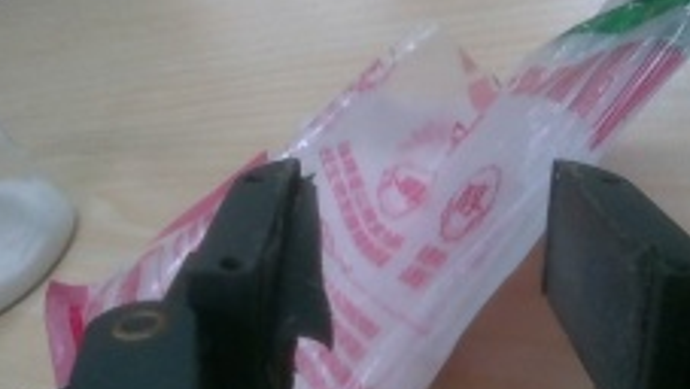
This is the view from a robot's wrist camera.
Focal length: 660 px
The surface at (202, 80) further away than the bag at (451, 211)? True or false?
true

